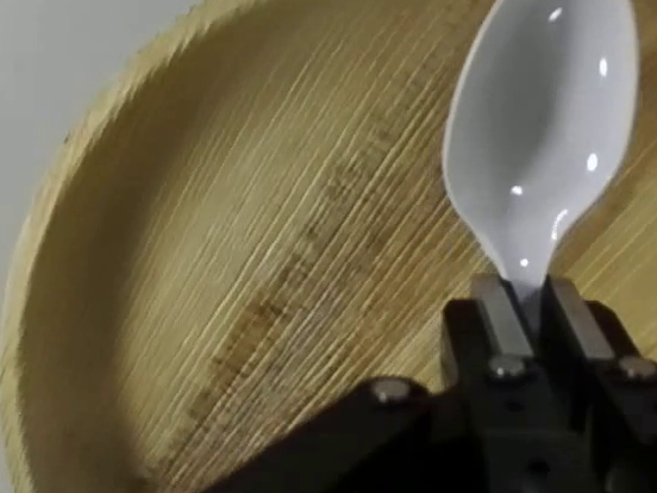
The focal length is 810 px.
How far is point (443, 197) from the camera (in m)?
0.226
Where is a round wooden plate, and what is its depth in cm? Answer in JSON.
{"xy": [246, 253], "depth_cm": 23.4}
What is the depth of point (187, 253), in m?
0.236
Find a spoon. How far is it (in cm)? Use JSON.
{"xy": [543, 106], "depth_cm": 16.2}
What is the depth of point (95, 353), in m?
0.240
